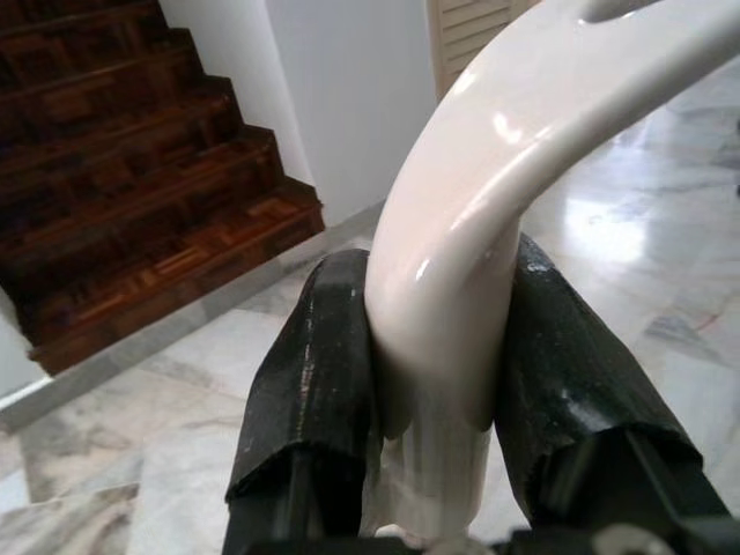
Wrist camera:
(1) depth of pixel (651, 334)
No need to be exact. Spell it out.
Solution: one hundred six centimetres
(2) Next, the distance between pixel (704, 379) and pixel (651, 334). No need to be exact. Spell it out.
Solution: fourteen centimetres
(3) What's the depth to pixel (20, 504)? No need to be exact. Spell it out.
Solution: one hundred two centimetres
